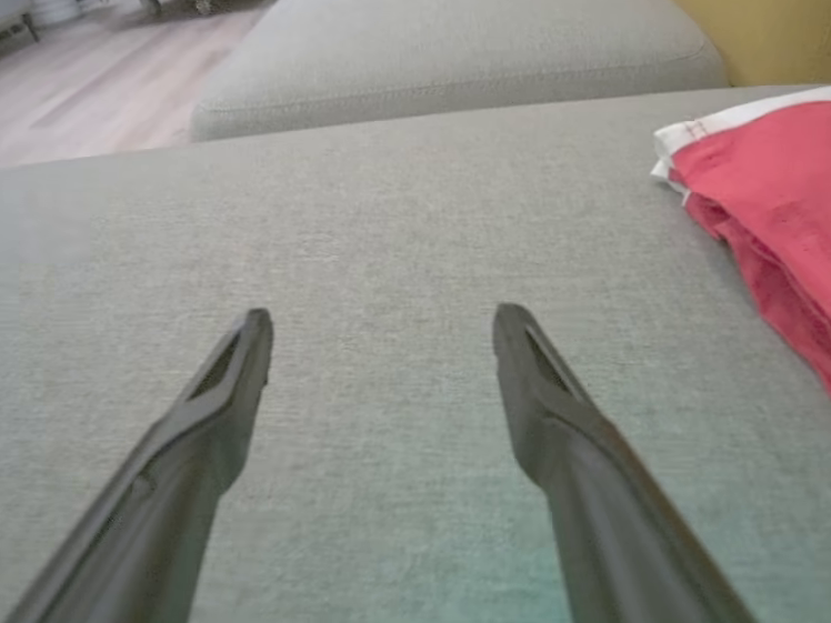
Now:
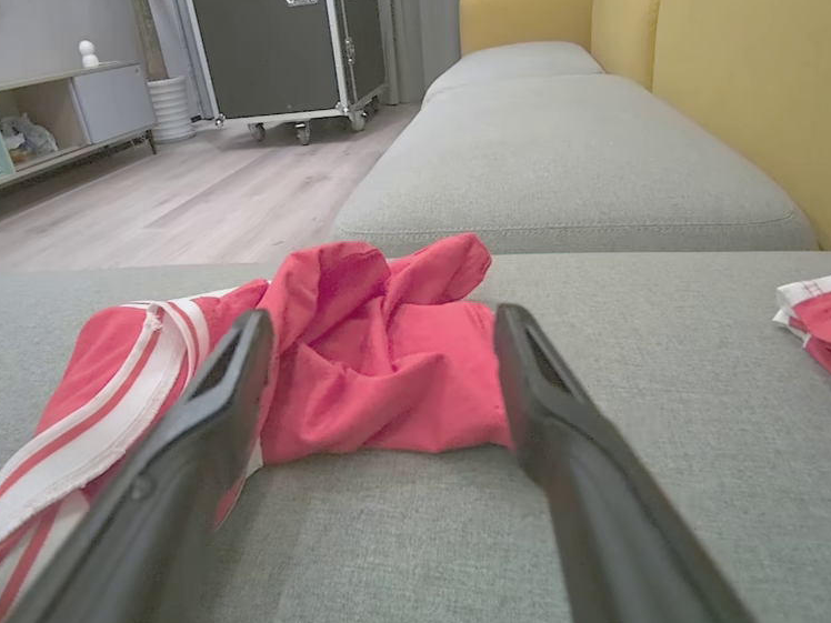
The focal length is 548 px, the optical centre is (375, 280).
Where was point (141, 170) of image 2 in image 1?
[23, 62]
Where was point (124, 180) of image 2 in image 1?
[5, 76]
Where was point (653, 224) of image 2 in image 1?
[550, 72]
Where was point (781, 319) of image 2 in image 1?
[660, 172]
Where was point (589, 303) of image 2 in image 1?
[441, 172]
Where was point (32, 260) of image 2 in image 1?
out of view
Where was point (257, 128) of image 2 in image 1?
[151, 1]
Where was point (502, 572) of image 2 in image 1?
[251, 553]
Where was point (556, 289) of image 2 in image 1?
[408, 158]
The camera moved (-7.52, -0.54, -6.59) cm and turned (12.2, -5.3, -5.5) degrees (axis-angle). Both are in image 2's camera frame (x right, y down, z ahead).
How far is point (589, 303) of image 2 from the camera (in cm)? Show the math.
Same point in image 1: (441, 172)
Lens distortion: small
Without the rotation = (441, 172) rotated by (-12.2, 5.3, 5.5) degrees = (496, 298)
Shift in x = 496 - 589 = -93 px
Pixels from centre = 496 - 375 = 121 px
Depth = (focal length * move right - pixels from centre * move ahead) / shift = (548 * (-7.52) - 121 * (-6.59)) / (-93) = (-4120.96 - (-797.39)) / (-93) = -3323.57 / (-93) = 35.7 cm
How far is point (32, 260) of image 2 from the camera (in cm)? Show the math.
Same point in image 1: out of view, so can't triangulate
Estimated depth ~ 173.2 cm
